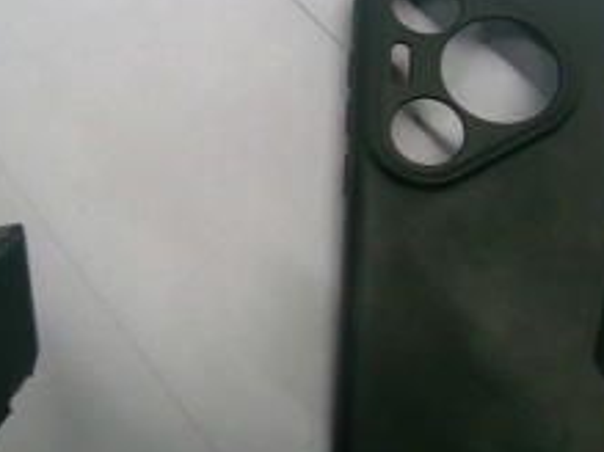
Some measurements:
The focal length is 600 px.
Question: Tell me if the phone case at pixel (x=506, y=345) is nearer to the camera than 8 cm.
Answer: No.

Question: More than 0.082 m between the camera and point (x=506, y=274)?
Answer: Yes.

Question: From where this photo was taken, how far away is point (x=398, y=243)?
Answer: The depth is 14.2 cm.

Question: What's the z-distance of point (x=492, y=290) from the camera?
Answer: Roughly 14.0 cm from the viewpoint.

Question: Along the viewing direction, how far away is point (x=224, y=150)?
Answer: Estimated at 15.6 cm.

